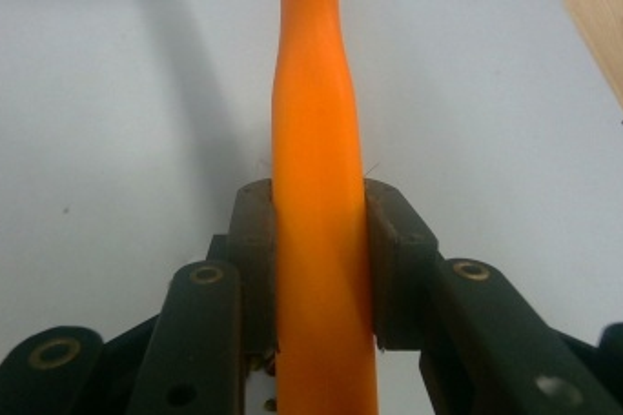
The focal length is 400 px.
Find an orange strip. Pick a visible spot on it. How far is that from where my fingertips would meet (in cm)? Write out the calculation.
Where the fingertips would meet: at (316, 248), depth ≈ 11.2 cm
Orange strip: at (326, 384), depth ≈ 8.5 cm
Ahead = object depth − fingertip depth = 8.5 − 11.2 = -2.7 cm
Right of the fingertips ≈ 0.0 cm
Down from the fingertips ≈ 2.7 cm
Total distance = √(ahead² + right² + down²) = √((-2.7)² + 0.0² + 2.7²) = 3.8 cm
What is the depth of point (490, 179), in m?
0.190
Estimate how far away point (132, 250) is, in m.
0.142
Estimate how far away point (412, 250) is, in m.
0.076
